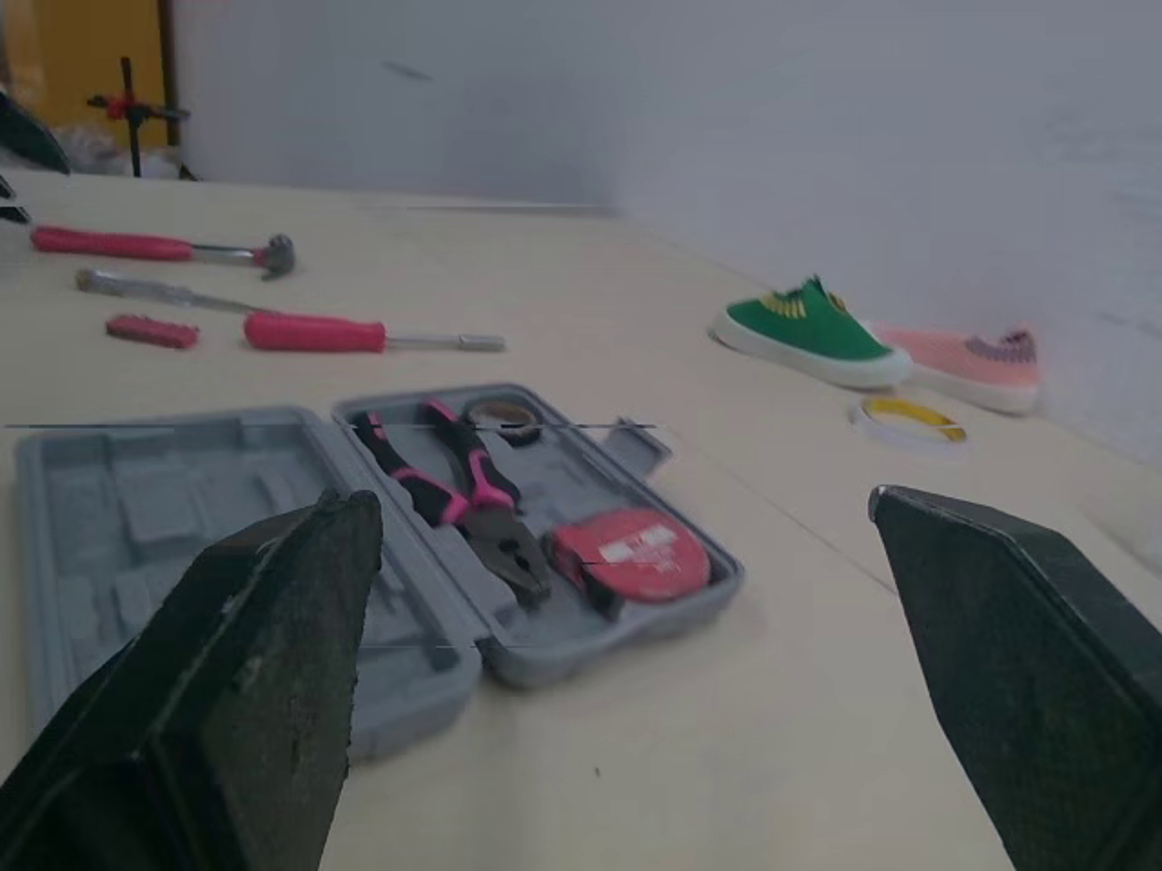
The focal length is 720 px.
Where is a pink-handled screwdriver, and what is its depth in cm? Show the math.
Pixel: (273, 331)
Edge pixels: (244, 330), (503, 339)
Size in pixels = √((503 - 244)² + (339 - 330)²) = 259 px
Actual size ≈ 17.2 cm
Depth = focal length · actual size / size in pixels = 720 · 17.2 / 259 = 47.8 cm
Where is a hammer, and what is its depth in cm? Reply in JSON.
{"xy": [276, 258], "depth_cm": 56.3}
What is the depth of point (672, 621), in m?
0.28
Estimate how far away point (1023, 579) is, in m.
0.07
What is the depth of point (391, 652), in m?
0.24
